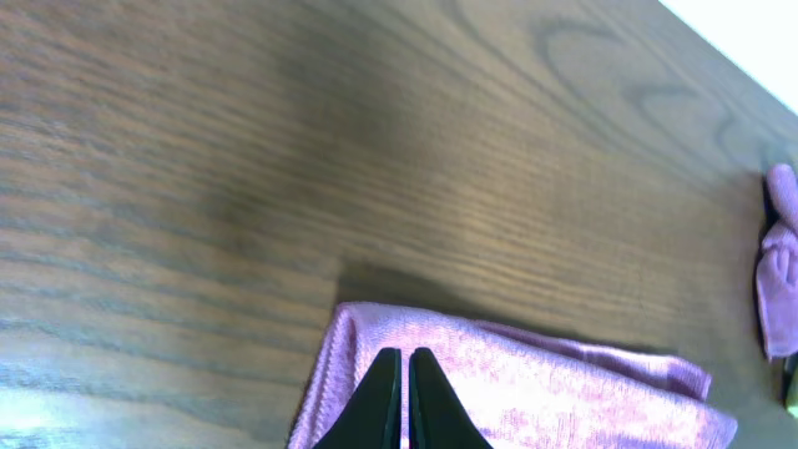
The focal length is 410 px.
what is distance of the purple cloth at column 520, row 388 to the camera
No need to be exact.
9 inches
